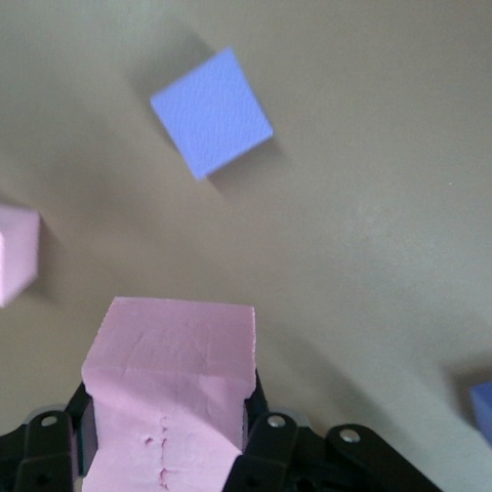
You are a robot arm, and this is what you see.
The blue block at (209, 112) — how wide is it in reality?
About 0.06 meters
From where this photo was taken, how far away is the blue block at (209, 112)?
About 0.26 meters
